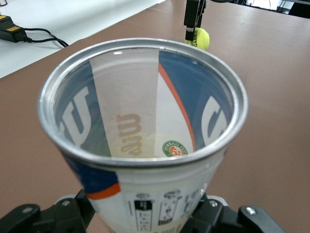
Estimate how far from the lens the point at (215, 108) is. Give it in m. 0.117 metres
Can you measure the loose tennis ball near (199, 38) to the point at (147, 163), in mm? 496 millimetres
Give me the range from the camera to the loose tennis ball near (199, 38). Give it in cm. 49.0 centimetres
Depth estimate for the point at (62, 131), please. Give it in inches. 3.7 inches
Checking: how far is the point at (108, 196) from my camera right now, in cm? 8.0 centimetres
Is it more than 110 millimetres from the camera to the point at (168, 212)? no
